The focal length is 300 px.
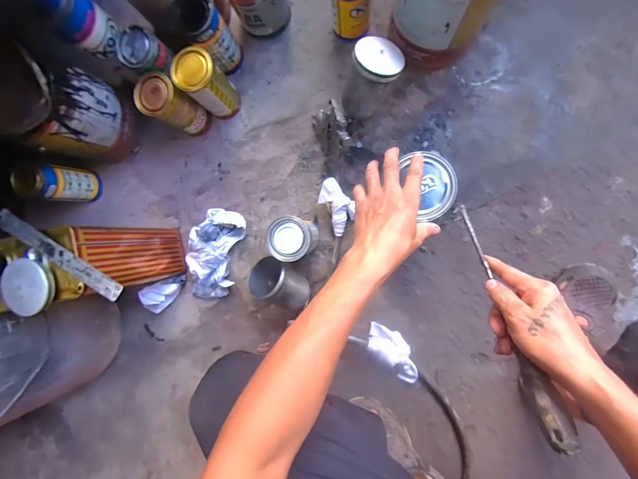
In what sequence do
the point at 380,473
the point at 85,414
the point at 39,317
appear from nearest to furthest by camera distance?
the point at 380,473, the point at 39,317, the point at 85,414

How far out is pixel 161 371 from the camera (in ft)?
2.22

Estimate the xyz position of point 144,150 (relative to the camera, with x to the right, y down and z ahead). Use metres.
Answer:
(-0.404, -0.205, 0.689)

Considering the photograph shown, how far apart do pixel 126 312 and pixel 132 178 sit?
311 millimetres

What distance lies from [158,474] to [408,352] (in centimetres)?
65.4

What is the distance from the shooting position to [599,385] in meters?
0.27

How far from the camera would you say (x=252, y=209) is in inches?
24.88

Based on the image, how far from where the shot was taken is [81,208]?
707mm

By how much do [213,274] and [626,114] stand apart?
0.84 meters

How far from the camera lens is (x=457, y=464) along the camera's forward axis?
60.7 centimetres

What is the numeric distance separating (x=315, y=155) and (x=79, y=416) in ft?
2.67

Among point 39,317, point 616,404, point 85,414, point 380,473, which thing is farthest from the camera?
point 85,414

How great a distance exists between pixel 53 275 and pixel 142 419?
0.46 metres

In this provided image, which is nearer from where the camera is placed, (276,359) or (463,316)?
(276,359)

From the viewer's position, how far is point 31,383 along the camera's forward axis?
489 millimetres

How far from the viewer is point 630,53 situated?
0.53m

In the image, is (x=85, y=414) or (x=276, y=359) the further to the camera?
(x=85, y=414)

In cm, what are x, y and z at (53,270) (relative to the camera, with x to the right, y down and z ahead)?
(-37.7, 4.4, 42.4)

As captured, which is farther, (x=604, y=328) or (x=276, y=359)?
(x=604, y=328)

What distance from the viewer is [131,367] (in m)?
0.68

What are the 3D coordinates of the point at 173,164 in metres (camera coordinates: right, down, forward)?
(-0.329, -0.169, 0.674)

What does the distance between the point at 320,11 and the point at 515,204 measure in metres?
0.56

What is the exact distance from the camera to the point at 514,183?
22.25 inches
